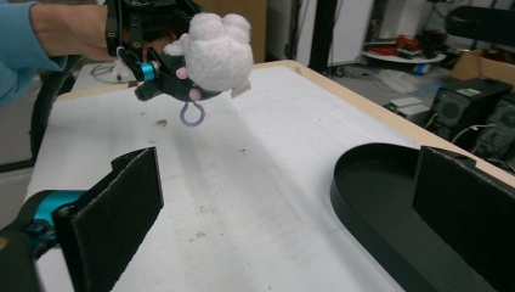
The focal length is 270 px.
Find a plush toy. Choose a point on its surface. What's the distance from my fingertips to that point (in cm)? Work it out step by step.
Where the fingertips would meet: pixel (278, 161), depth ≈ 11.2 cm
Plush toy: pixel (208, 59), depth ≈ 17.7 cm
Forward = object depth - fingertip depth = 17.7 - 11.2 = 6.5 cm
Right of the fingertips ≈ -4.2 cm
Down from the fingertips ≈ -6.5 cm
Total distance = √(forward² + right² + down²) = √(6.5² + (-4.2)² + (-6.5)²) = 10.1 cm
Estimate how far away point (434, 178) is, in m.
0.082
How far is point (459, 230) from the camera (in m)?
0.073
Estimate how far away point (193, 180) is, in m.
0.324
